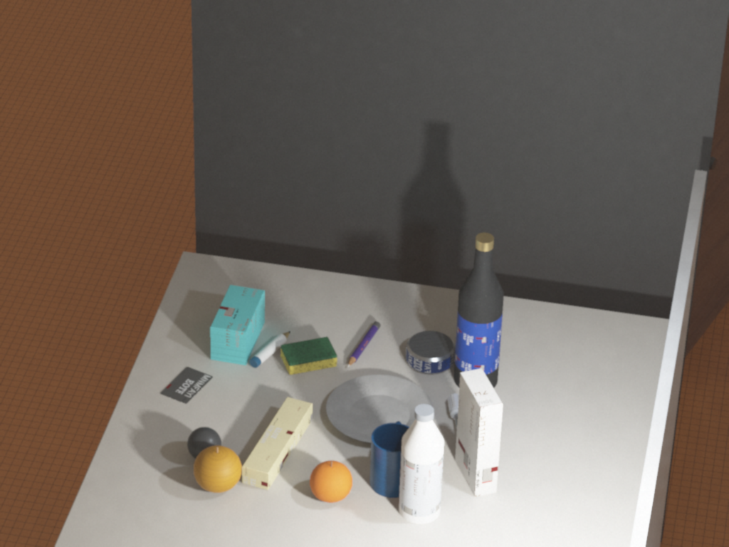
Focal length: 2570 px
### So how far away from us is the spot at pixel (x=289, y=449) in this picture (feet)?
13.9

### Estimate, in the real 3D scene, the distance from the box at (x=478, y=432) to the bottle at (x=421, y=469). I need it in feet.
0.4

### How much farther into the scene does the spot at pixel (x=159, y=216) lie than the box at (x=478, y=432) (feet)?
5.9

